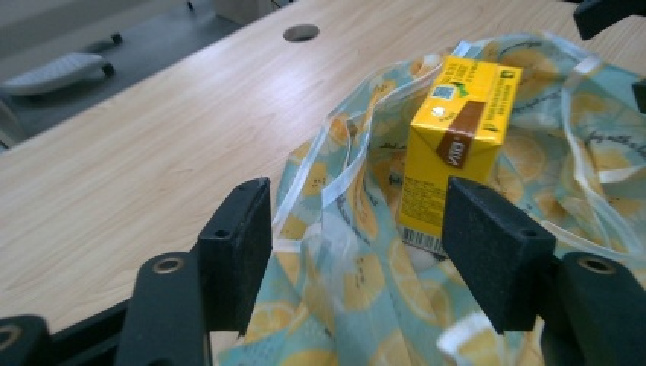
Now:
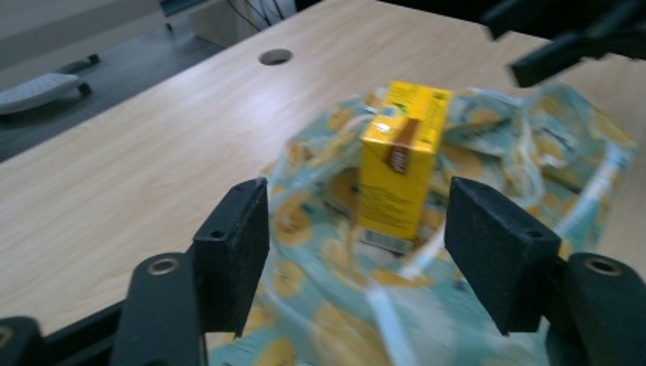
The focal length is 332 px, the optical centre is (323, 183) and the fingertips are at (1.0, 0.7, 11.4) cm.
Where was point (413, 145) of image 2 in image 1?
[474, 133]
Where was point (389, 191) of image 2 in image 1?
[437, 186]
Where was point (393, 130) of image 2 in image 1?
[450, 114]
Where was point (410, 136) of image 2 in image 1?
[472, 122]
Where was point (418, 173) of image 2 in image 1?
[477, 166]
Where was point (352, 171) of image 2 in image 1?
[391, 158]
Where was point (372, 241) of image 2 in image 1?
[409, 240]
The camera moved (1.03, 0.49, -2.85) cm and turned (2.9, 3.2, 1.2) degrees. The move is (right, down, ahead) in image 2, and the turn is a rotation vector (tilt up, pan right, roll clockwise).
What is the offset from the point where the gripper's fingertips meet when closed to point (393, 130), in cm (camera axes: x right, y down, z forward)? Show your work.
In image 1: (450, 114)
Lens distortion: small
Without the rotation = (450, 114) rotated by (-2.9, -3.2, -1.2) degrees = (427, 130)
Disparity in x = 427 - 393 = 34 px
Pixels from centre = 427 - 323 = 104 px
Depth = (focal length × move right - pixels from centre × move ahead) / disparity = (332 × 1.03 - 104 × (-2.85)) / 34 = (341.96 - (-296.4)) / 34 = 638.36 / 34 = 18.8 cm
Right of the camera = (x - centre x) × depth / focal length = (393 - 323) × 18.8 / 332 = 4.0 cm
Down from the camera = (y - centre y) × depth / focal length = (130 - 183) × 18.8 / 332 = -3.0 cm
Offset = (right, down, depth) - fingertips = (4.0, -3.0, 18.8) - (1.0, 0.7, 11.4) = (3.0, -3.7, 7.4) cm
Between the fingers? no
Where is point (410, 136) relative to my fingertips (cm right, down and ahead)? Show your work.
In image 1: (472, 122)
Lens distortion: small
Without the rotation = (472, 122) rotated by (-2.9, -3.2, -1.2) degrees = (448, 138)
Disparity in x = 448 - 410 = 38 px
Pixels from centre = 448 - 323 = 125 px
Depth = (focal length × move right - pixels from centre × move ahead) / disparity = (332 × 1.03 - 125 × (-2.85)) / 38 = (341.96 - (-356.25)) / 38 = 698.21 / 38 = 18.4 cm
Right of the camera = (x - centre x) × depth / focal length = (410 - 323) × 18.4 / 332 = 4.8 cm
Down from the camera = (y - centre y) × depth / focal length = (136 - 183) × 18.4 / 332 = -2.6 cm
Offset = (right, down, depth) - fingertips = (4.8, -2.6, 18.4) - (1.0, 0.7, 11.4) = (3.8, -3.3, 7.0) cm
Between the fingers? no
